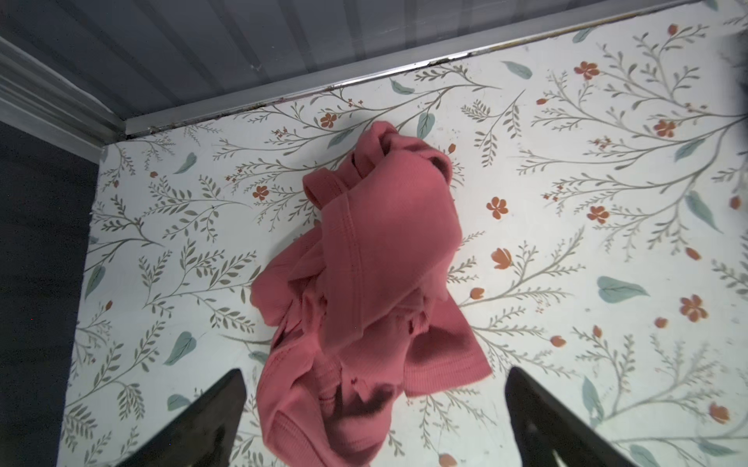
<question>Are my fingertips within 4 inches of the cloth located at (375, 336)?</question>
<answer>yes</answer>
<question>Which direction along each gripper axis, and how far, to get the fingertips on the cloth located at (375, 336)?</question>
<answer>0.1 inches to the right; 1.0 inches down; 1.8 inches forward</answer>
